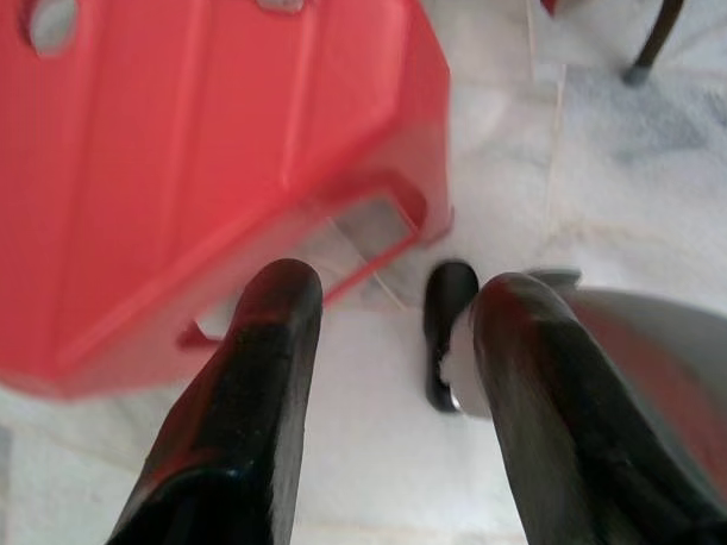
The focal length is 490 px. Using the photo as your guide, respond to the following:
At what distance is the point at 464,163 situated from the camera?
0.648m

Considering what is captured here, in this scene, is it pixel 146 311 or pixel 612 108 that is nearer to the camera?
pixel 146 311

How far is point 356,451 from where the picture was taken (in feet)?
2.131

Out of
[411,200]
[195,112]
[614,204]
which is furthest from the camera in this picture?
[614,204]

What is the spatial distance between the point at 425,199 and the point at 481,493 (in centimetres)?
44.6

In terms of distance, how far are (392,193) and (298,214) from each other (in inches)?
3.58

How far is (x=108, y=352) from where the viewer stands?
0.812 ft

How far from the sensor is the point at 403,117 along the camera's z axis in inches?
8.73

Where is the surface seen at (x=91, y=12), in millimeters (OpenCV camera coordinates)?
(-127, -122, 223)

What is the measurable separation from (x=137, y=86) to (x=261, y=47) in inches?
2.46

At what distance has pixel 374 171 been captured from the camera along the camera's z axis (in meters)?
0.252

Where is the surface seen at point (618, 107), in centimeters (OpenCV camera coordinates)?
(33.8, -21.9, 63.7)

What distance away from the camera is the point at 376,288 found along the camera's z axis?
2.134 feet

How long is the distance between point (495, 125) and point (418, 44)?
46.3cm

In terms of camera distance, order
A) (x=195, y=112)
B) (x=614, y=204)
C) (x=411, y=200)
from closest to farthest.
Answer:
(x=195, y=112), (x=411, y=200), (x=614, y=204)

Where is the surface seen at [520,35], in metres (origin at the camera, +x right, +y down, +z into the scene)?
(0.211, -0.319, 0.645)

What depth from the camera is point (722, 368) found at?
6.52 inches

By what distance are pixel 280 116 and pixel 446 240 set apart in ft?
1.502

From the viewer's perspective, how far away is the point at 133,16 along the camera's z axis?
0.719ft

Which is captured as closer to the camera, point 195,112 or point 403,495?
point 195,112

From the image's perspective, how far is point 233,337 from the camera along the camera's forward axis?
0.071 m

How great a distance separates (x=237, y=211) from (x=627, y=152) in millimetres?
597

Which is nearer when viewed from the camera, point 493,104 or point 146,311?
point 146,311
